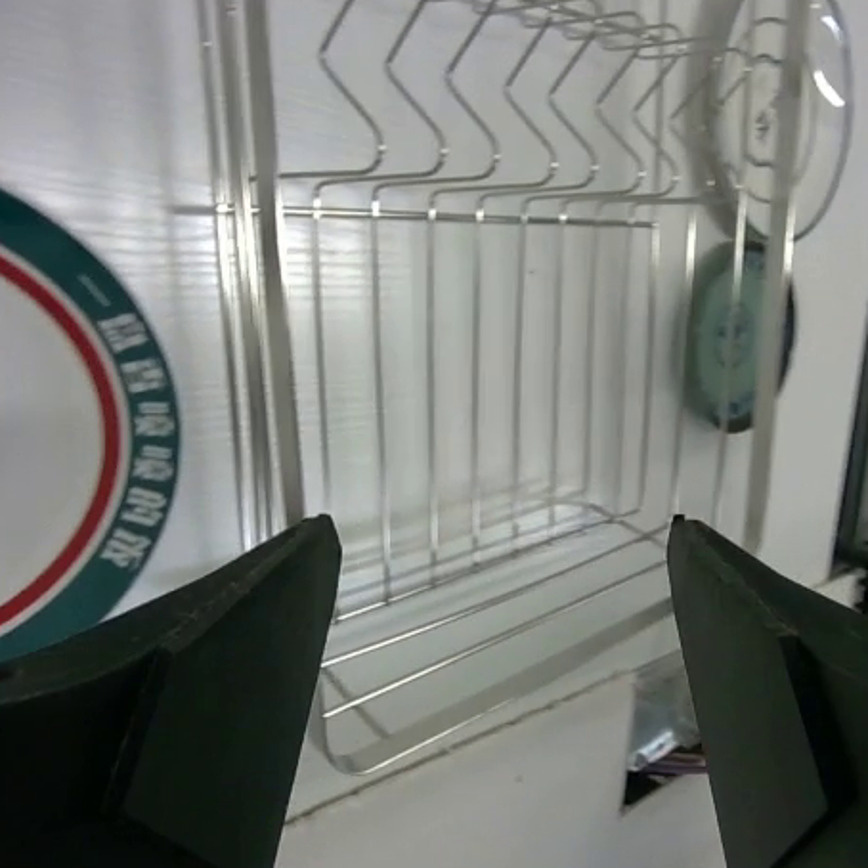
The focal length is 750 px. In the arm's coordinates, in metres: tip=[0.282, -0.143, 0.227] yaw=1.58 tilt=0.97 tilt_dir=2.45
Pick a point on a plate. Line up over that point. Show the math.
Plate: at (48, 429)
Where the gripper would land: (156, 419)
Offset right in the picture ≈ -0.036 m
Offset up in the picture ≈ -0.001 m
Picture right, in the arm's axes = (cos(yaw), sin(yaw)) = (cos(1.58), sin(1.58)) = (-0.009, 1.000)
Picture up, in the arm's axes = (-sin(yaw), cos(yaw)) = (-1.000, -0.009)
Move = offset right * picture right + offset up * picture up = -0.036 * (-0.009, 1.000) + (-0.001) * (-1.000, -0.009) = (0.001, -0.036) m
New position = tip + move = (0.282, -0.143) + (0.001, -0.036) = (0.283, -0.179) m
Distance to move = sqrt(0.001^2 + (-0.036)^2) = 0.036 m
Already lined up (within 0.02 m)? 0.036 >= 0.02, so no
